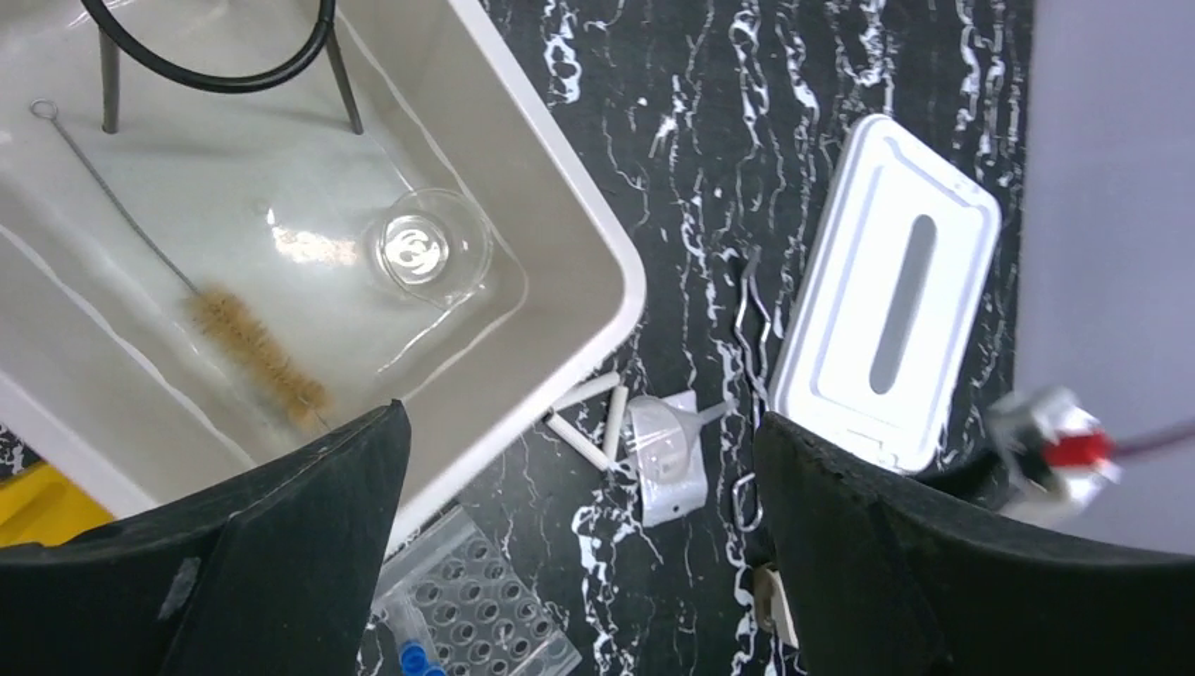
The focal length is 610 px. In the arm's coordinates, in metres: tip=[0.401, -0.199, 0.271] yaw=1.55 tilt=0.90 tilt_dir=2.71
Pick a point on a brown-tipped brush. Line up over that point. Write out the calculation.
Brown-tipped brush: pixel (230, 324)
Going straight down, the gripper lands at: (396, 344)
Gap right in the image ≈ -0.087 m
Gap up in the image ≈ 0.013 m
Image right, in the arm's axes = (cos(yaw), sin(yaw)) = (cos(1.55), sin(1.55)) = (0.021, 1.000)
Image up, in the arm's axes = (-sin(yaw), cos(yaw)) = (-1.000, 0.021)
Move = gap right × image right + gap up × image up = -0.087 × (0.021, 1.000) + 0.013 × (-1.000, 0.021) = (-0.015, -0.087) m
Goal = tip + move = (0.401, -0.199) + (-0.015, -0.087) = (0.386, -0.286) m
Length of the move = √((-0.015)² + (-0.087)²) = 0.088 m
Lined up before moving (within 0.02 m)? 0.088 ≥ 0.02, so no
